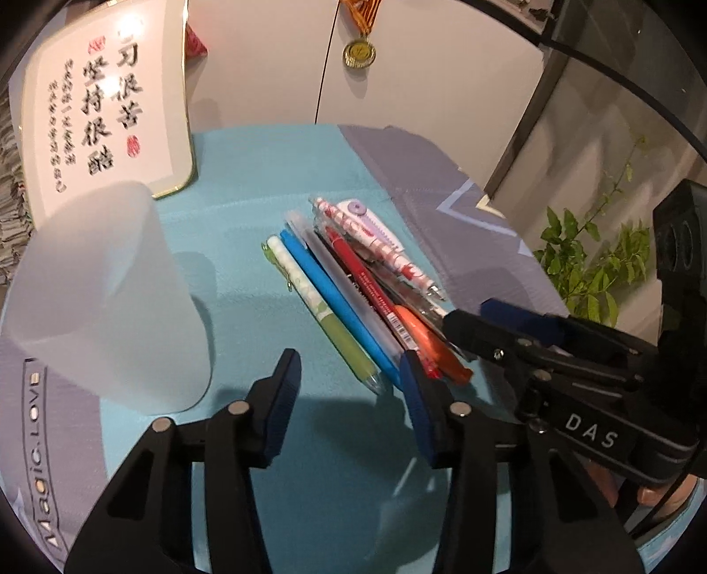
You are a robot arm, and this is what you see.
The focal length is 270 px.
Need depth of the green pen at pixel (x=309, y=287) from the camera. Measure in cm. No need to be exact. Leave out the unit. 17
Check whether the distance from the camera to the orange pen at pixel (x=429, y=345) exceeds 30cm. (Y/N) N
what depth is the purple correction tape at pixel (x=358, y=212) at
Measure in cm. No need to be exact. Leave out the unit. 21
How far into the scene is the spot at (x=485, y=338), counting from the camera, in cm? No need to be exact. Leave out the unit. 11
